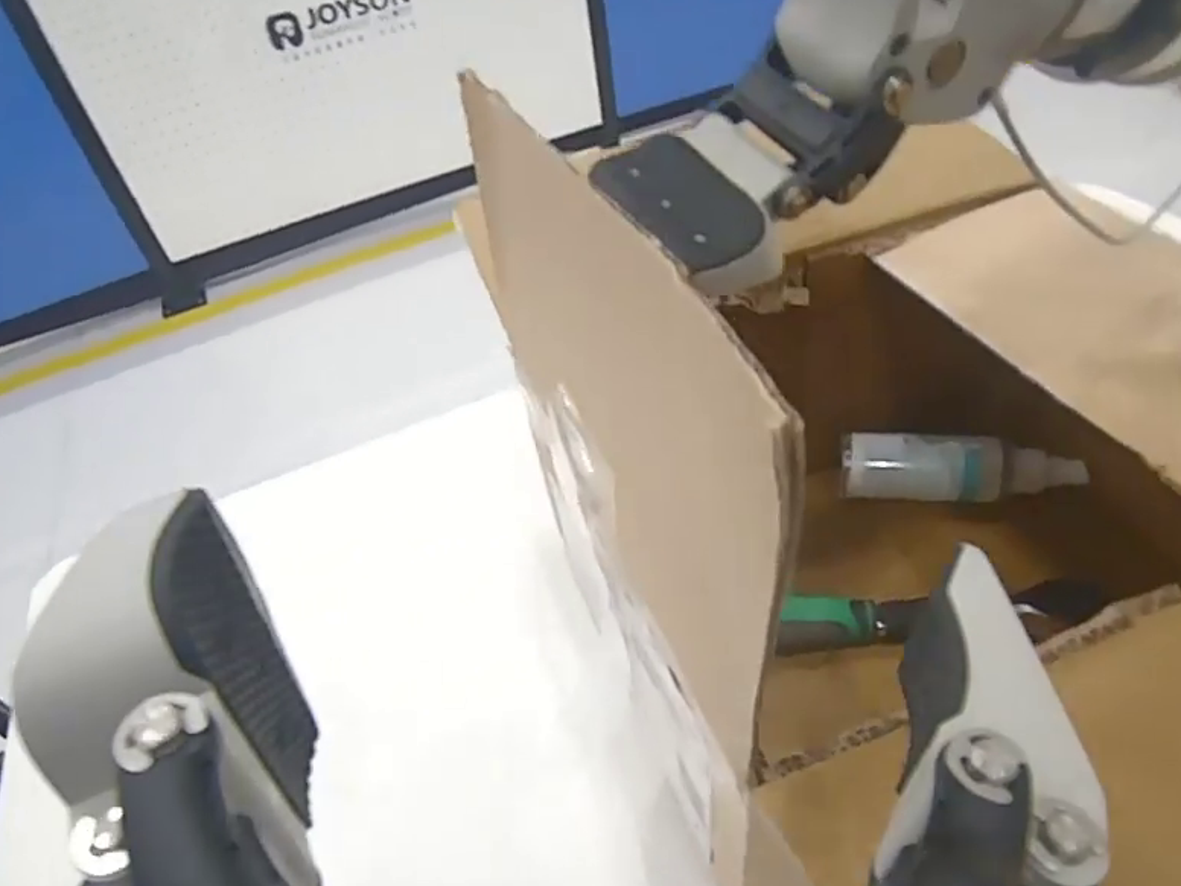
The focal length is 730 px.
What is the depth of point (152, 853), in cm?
6.6
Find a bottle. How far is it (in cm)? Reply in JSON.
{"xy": [877, 462], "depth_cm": 42.1}
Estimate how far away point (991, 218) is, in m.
0.363
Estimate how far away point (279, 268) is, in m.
2.293
